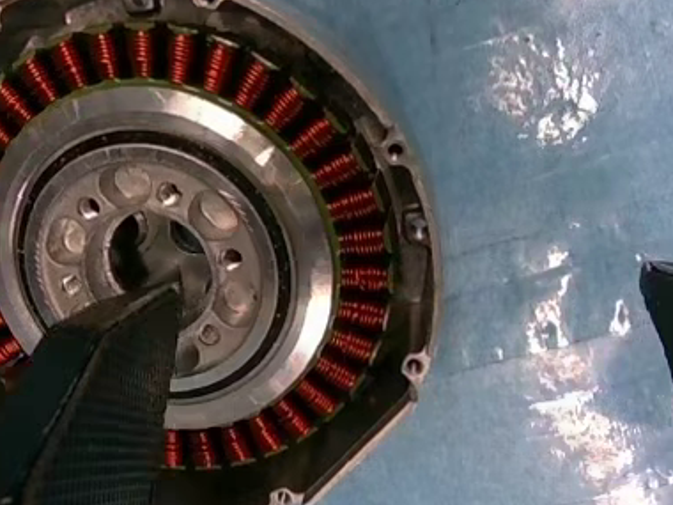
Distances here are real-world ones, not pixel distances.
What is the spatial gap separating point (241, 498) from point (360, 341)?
0.112 feet

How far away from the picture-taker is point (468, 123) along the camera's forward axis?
0.450 ft

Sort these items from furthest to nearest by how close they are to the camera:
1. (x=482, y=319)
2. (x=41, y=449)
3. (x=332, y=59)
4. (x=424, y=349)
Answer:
1. (x=482, y=319)
2. (x=424, y=349)
3. (x=332, y=59)
4. (x=41, y=449)

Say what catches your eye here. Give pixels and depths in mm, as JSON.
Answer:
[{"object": "housing", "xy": [162, 241], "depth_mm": 118}]

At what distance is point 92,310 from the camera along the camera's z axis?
89mm

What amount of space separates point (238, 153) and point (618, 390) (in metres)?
0.10

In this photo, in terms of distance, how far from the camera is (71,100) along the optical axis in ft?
0.35

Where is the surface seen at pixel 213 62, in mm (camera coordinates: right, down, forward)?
(-19, -29, 106)

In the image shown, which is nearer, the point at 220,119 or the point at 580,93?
the point at 220,119

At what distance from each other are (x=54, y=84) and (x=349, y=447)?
3.03 inches

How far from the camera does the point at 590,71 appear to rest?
5.11 inches

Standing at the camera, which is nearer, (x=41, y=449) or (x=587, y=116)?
(x=41, y=449)

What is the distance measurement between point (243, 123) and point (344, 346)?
4.2 cm

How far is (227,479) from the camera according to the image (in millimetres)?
126

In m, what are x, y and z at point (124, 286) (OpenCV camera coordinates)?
(-0.034, 0.005, 0.113)

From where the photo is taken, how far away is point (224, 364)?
12.1 cm

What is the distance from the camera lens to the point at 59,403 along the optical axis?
0.225 ft

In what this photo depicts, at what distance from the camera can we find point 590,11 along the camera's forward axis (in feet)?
0.41
